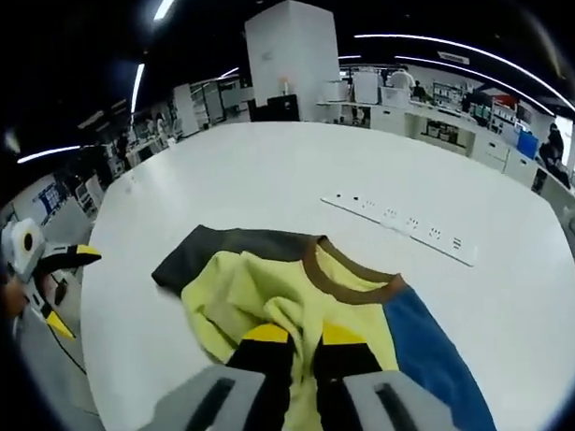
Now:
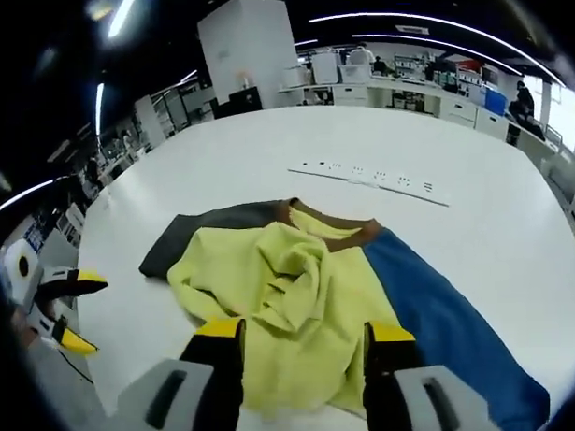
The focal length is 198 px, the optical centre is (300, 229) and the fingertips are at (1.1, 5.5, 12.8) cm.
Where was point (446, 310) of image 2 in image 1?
[447, 377]
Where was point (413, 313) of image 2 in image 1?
[417, 376]
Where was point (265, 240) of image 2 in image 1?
[287, 279]
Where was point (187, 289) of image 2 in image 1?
[199, 318]
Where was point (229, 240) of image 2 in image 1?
[250, 271]
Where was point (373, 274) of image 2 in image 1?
[388, 334]
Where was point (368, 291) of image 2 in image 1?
[380, 350]
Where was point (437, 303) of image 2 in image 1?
[440, 369]
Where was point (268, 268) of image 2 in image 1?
[286, 312]
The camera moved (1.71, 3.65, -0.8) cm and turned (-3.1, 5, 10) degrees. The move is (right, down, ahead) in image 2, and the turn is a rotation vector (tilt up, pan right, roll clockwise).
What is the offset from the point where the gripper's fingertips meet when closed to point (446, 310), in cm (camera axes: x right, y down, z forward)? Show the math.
Same point in image 1: (447, 377)
Lens distortion: too large to triangulate
Depth by eye ≈ 14.1 cm
Right of the camera ≈ 14.1 cm
Down from the camera ≈ 7.8 cm
Offset = (right, down, depth) − fingertips = (14.1, 7.8, 14.1) − (1.1, 5.5, 12.8) = (13.0, 2.3, 1.3) cm
Would the fingertips close on that exact spot? no
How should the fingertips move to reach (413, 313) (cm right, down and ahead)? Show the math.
Same point in image 1: (417, 376)
Lens distortion: too large to triangulate
Depth by eye ≈ 15.0 cm
Right of the camera ≈ 10.5 cm
Down from the camera ≈ 7.8 cm
Offset = (right, down, depth) − fingertips = (10.5, 7.8, 15.0) − (1.1, 5.5, 12.8) = (9.4, 2.3, 2.2) cm
Would the fingertips close on that exact spot? no
